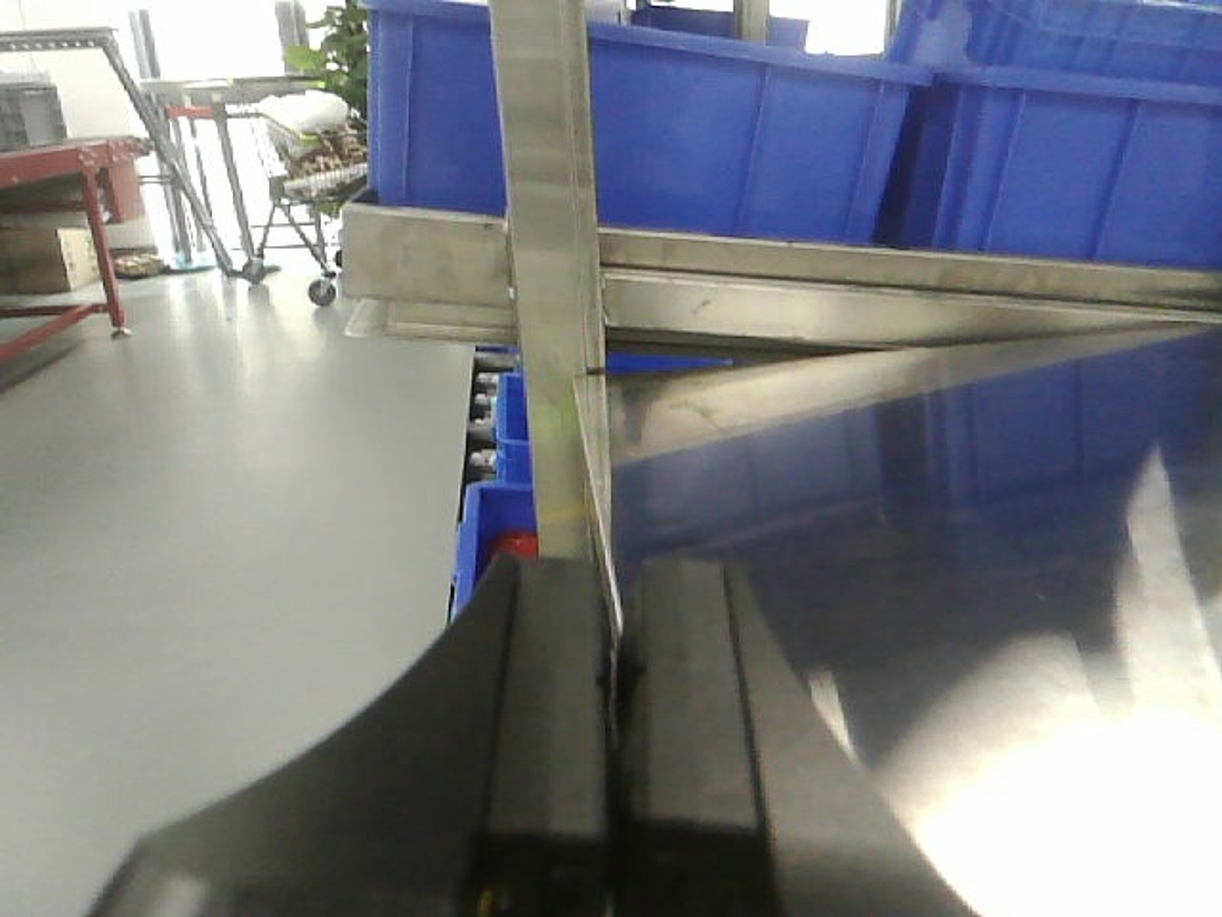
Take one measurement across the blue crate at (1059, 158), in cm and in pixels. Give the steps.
Actual span ≈ 14.0 cm
Opposite edges: (1052, 257), (1066, 76)
Span in the image = √((1066 - 1052)² + (257 - 76)²) = 182 px
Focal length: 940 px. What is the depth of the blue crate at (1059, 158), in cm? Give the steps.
Distance = focal length · actual span / span in the image = 940 · 14.0 / 182 = 72.3 cm
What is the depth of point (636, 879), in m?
0.07
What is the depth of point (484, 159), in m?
0.74
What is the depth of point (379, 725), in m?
0.08
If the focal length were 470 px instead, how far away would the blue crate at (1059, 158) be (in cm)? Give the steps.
Distance = focal length · actual span / span in the image = 470 · 14.0 / 182 = 36.2 cm
